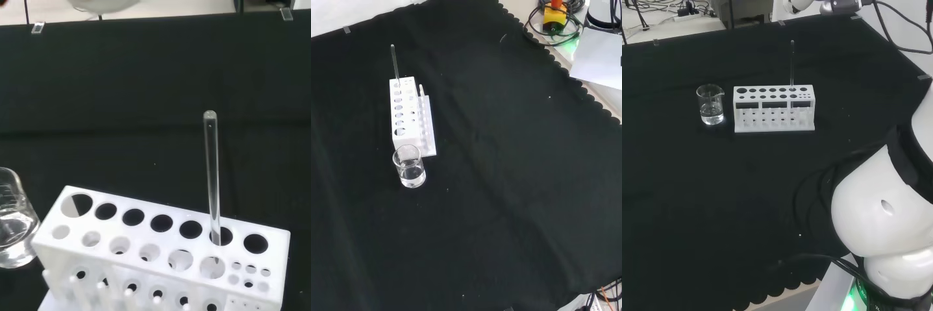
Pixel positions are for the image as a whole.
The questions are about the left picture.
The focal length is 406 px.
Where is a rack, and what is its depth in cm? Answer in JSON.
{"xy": [167, 267], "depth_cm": 34.7}
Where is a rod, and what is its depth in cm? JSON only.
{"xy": [212, 177], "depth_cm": 28.7}
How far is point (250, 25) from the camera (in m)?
0.793
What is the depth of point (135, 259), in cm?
35.4
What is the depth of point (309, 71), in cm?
68.1
